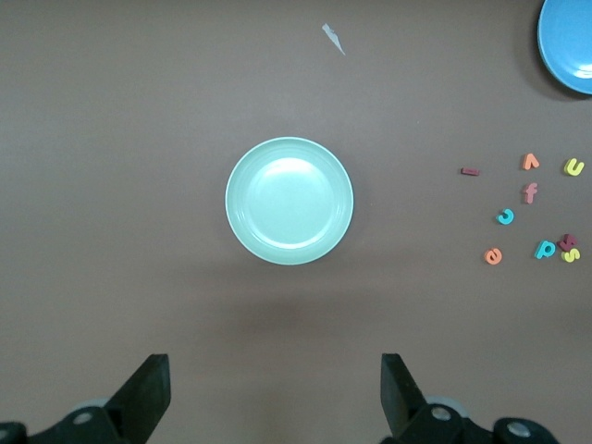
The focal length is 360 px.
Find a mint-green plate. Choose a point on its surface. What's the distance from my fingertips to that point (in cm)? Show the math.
Where the fingertips would meet: at (276, 361), depth ≈ 16.4 cm
Mint-green plate: at (289, 190), depth ≈ 57.1 cm
Ahead = object depth - fingertip depth = 57.1 - 16.4 = 40.7 cm
Right of the fingertips ≈ -0.5 cm
Down from the fingertips ≈ -11.9 cm
Total distance = sqrt(ahead^2 + right^2 + down^2) = sqrt(40.7^2 + (-0.5)^2 + (-11.9)^2) = 42.4 cm
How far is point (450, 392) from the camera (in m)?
0.622
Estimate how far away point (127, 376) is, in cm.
61.3
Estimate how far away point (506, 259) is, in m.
0.593
